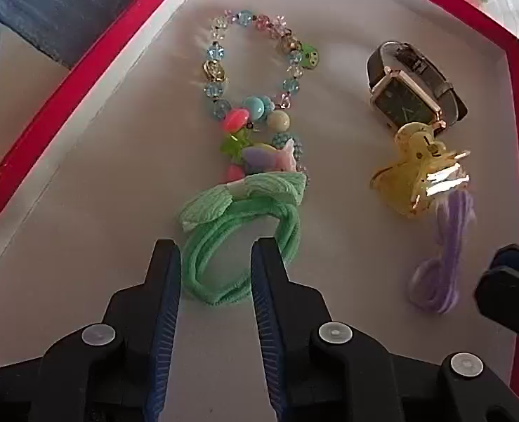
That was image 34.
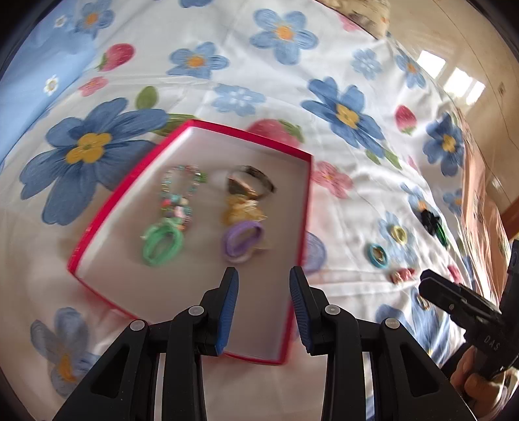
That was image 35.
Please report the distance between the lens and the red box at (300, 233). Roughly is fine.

9 inches

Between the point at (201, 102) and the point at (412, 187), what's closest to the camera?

the point at (201, 102)

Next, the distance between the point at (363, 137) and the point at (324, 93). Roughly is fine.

7 inches

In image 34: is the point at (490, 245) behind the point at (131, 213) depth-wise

yes

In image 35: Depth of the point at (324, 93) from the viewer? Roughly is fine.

19 inches

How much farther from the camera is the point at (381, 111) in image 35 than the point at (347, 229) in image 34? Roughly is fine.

14 inches

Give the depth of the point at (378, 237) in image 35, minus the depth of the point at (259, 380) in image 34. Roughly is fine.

5 inches

